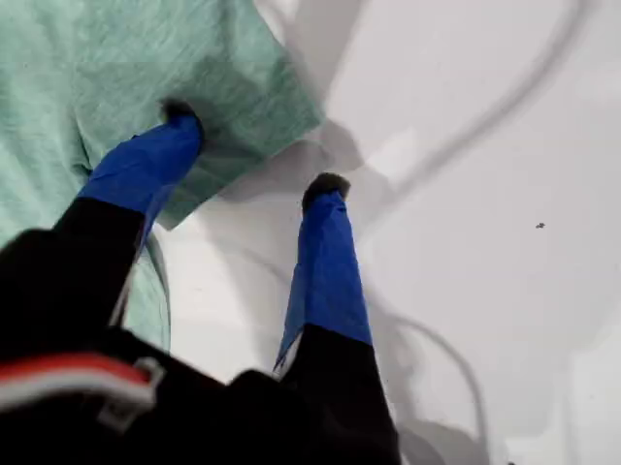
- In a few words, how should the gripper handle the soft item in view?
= Pinch an edge and lift gently
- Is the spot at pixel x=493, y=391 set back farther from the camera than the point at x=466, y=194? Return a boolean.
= True
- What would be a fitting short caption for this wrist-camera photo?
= Gripper reaching for green fabric
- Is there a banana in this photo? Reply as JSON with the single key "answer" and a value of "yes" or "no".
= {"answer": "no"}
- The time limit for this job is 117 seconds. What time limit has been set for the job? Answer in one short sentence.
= The time limit is 117 seconds.
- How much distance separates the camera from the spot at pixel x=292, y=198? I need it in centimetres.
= 22.2
